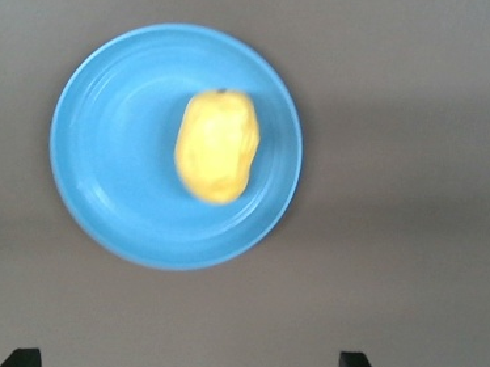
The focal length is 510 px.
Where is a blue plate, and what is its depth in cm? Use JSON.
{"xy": [125, 98], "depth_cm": 40.4}
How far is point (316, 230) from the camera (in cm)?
44.3
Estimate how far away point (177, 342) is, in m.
0.473
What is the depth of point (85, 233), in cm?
44.4
